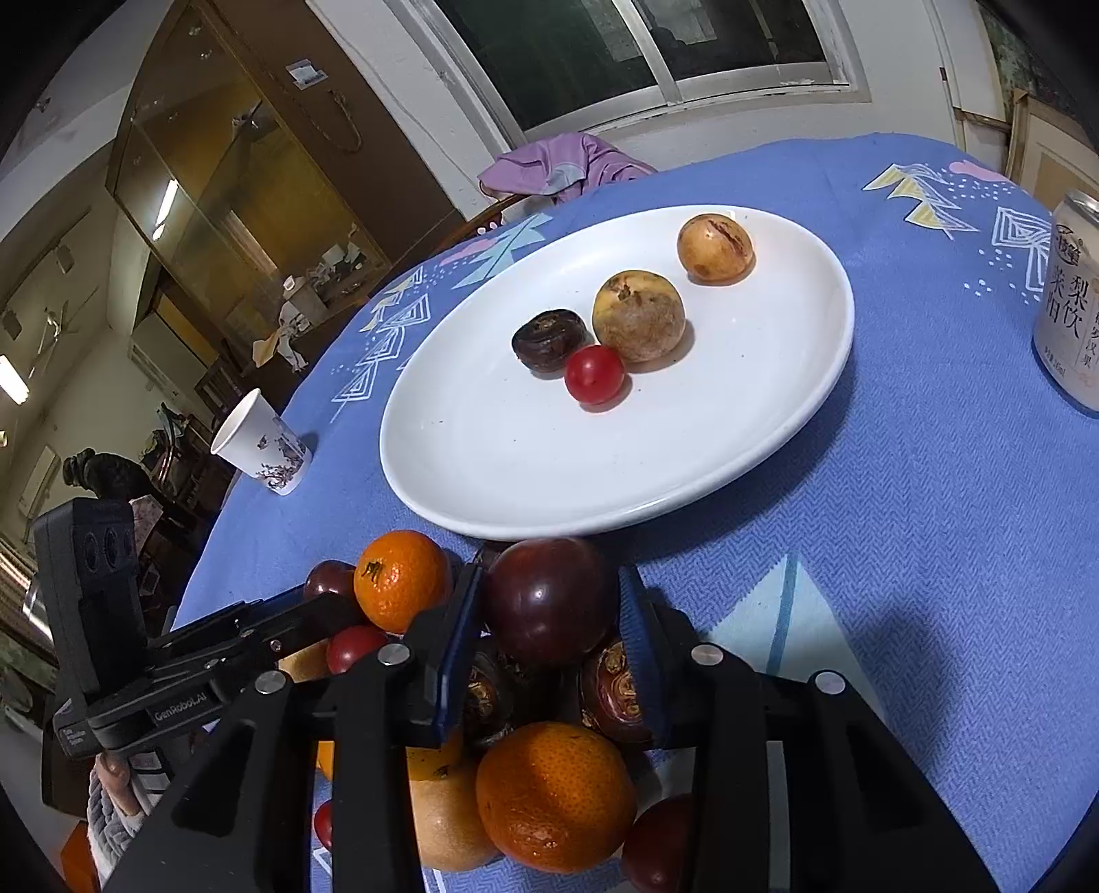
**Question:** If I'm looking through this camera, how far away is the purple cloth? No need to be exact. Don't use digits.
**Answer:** eight hundred three millimetres

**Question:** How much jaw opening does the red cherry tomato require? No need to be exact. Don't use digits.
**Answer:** twenty-eight millimetres

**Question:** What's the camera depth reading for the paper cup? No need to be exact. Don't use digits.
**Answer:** three hundred one millimetres

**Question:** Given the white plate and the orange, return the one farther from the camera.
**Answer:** the white plate

